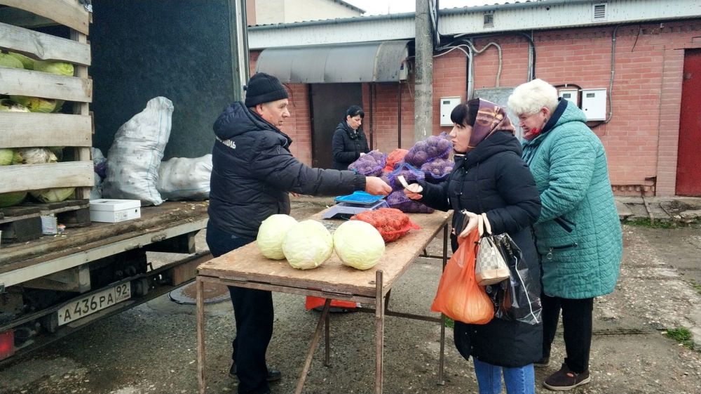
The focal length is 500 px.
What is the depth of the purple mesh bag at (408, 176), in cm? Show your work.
Edge pixels: (388, 184), (421, 170)
True span ≈ 23.9 cm
Apparent span = sqrt((421 - 388)^2 + (184 - 170)^2) = 36 px
Distance = focal length * true span / apparent span = 500 * 23.9 / 36 = 331.9 cm
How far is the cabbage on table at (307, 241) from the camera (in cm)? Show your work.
Edge pixels: (282, 245), (333, 245)
True span ≈ 22.5 cm
Apparent span = 333 - 282 = 51 px
Distance = focal length * true span / apparent span = 500 * 22.5 / 51 = 220.6 cm
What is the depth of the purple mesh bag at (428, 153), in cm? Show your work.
Edge pixels: (404, 159), (451, 143)
True span ≈ 34.3 cm
Apparent span = sqrt((451 - 404)^2 + (159 - 143)^2) = 50 px
Distance = focal length * true span / apparent span = 500 * 34.3 / 50 = 343.0 cm
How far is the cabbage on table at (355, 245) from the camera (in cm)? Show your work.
Edge pixels: (333, 244), (385, 244)
True span ≈ 23.1 cm
Apparent span = 385 - 333 = 52 px
Distance = focal length * true span / apparent span = 500 * 23.1 / 52 = 222.1 cm
